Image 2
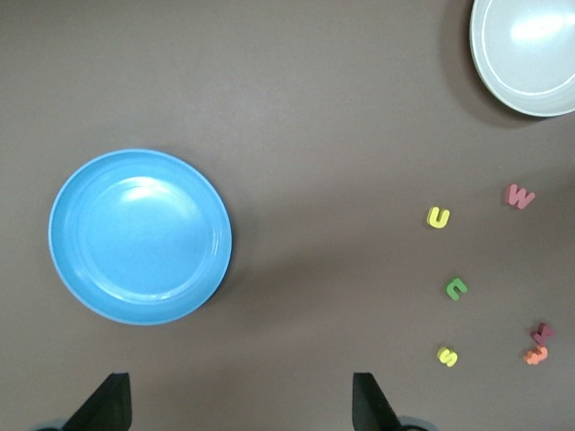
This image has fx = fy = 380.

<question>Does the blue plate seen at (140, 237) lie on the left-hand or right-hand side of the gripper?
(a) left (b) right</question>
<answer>a</answer>
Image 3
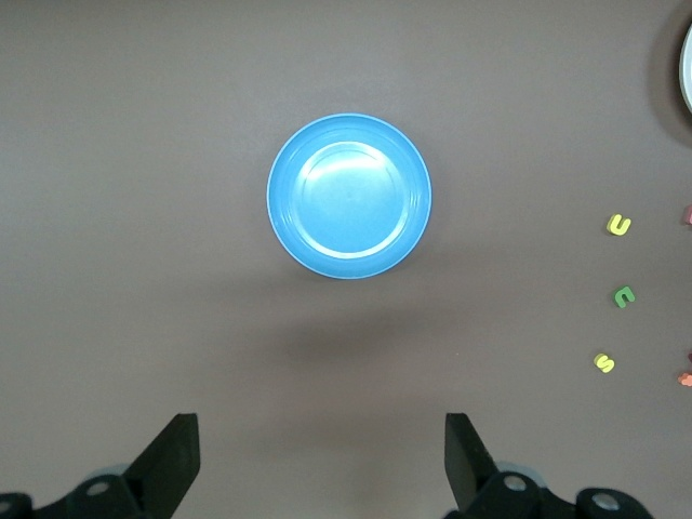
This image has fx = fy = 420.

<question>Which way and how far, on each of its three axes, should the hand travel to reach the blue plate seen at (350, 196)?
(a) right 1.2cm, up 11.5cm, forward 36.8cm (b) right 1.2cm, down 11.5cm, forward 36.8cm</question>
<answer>a</answer>
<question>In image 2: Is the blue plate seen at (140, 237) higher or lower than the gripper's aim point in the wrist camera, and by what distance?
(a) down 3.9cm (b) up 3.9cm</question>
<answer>b</answer>
